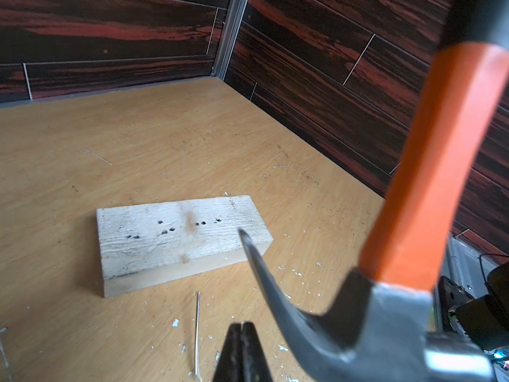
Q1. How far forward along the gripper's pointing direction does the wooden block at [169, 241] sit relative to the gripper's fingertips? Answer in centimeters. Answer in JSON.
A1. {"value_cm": 14.5}

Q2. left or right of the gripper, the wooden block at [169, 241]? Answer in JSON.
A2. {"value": "left"}

